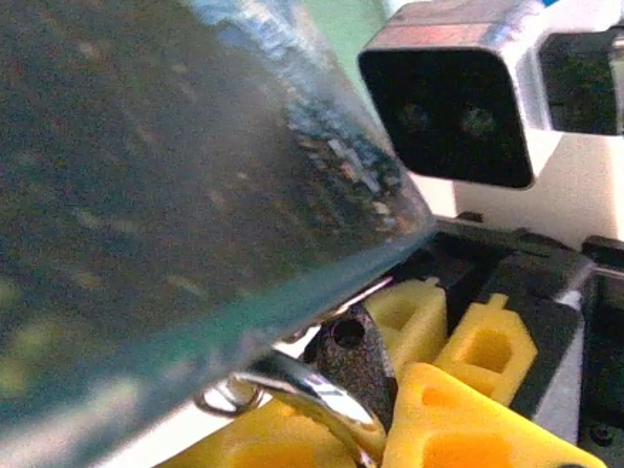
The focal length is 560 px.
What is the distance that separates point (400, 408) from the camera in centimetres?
7.9

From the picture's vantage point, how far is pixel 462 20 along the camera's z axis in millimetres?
124

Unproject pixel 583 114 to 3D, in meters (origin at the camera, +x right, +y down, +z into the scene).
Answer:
(0.063, -0.028, 0.123)

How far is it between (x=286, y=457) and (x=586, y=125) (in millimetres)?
100

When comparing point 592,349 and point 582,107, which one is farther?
point 592,349

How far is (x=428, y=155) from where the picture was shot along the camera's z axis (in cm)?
15.1

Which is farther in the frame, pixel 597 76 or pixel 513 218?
pixel 513 218

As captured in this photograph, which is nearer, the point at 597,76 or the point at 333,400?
the point at 333,400

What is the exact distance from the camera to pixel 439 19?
129 millimetres

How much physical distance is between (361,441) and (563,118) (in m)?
0.09

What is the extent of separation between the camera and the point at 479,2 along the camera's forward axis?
12.6 cm

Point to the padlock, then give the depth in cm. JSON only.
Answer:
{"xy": [316, 393], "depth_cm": 6.5}

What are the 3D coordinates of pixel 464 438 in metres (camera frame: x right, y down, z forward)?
(0.020, 0.026, 0.071)

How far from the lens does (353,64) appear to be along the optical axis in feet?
1.19

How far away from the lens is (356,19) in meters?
0.34

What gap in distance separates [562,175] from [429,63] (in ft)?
0.19

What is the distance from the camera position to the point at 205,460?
0.07 metres

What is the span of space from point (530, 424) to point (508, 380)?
41 mm
